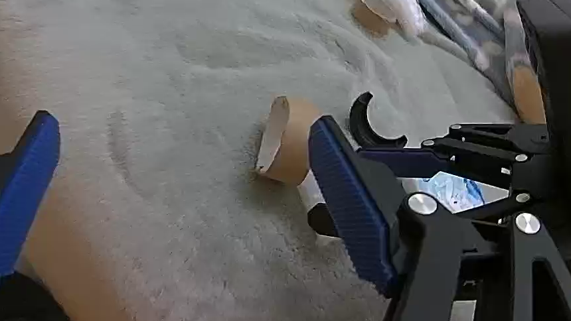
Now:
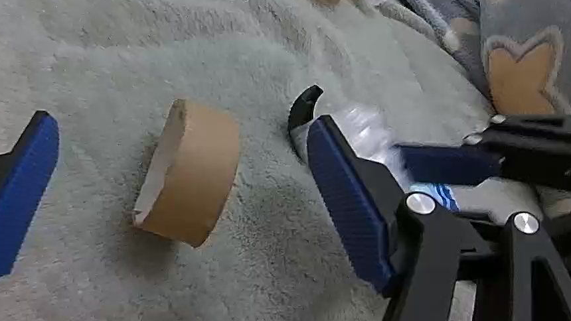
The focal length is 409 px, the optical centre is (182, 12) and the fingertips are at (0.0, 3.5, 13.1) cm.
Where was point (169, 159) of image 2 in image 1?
[280, 131]
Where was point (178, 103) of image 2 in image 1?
[279, 99]
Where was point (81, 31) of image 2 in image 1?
[207, 57]
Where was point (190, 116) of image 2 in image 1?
[291, 104]
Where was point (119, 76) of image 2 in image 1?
[236, 86]
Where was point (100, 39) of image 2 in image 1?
[220, 62]
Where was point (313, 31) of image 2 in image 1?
[367, 56]
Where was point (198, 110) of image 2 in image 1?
[296, 101]
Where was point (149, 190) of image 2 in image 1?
[265, 154]
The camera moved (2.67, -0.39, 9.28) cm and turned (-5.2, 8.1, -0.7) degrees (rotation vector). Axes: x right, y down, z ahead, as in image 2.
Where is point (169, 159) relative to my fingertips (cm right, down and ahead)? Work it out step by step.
In image 1: (280, 131)
Lens distortion: small
With the camera's turn undone = (280, 131) rotated by (5.2, -8.1, 0.7) degrees = (218, 90)
Shift in y = 90 - 159 = -69 px
Pixels from centre = 90 - 12 = 78 px
Depth = (focal length * move down - pixels from centre * move ahead) / shift = (409 * (-0.39) - 78 * 9.28) / (-69) = (-159.51 - 723.84) / (-69) = -883.35 / (-69) = 12.8 cm
Right of the camera ≈ -0.4 cm
Down from the camera ≈ 4.8 cm
From the fingertips = (right, down, depth) - fingertips = (-0.4, 4.8, 12.8) - (0.0, 3.5, 13.1) = (-0.4, 1.3, -0.3) cm
Would closing now pinch that exact spot? maybe
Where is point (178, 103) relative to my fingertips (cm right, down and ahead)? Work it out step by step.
In image 1: (279, 99)
Lens distortion: too large to triangulate
Depth ≈ 15.2 cm
Right of the camera = (x - centre x) * depth / focal length = (178 - 182) * 15.2 / 409 = -0.1 cm
Down from the camera = (y - centre y) * depth / focal length = (103 - 12) * 15.2 / 409 = 3.4 cm
From the fingertips = (right, down, depth) - fingertips = (-0.1, 3.4, 15.2) - (0.0, 3.5, 13.1) = (-0.1, -0.1, 2.1) cm
Would closing now pinch that exact spot? no
